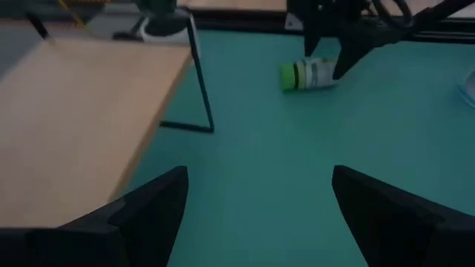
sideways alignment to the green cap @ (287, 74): right: 7 cm
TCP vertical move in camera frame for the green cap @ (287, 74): up
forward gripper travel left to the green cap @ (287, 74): 30 cm
